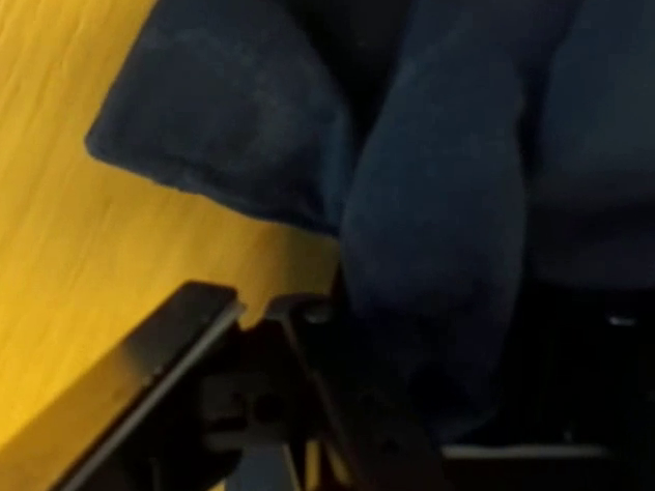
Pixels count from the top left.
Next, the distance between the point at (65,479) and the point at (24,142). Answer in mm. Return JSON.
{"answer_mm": 83}
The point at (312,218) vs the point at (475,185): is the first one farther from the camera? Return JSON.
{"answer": true}
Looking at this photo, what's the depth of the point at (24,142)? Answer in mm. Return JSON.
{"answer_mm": 148}
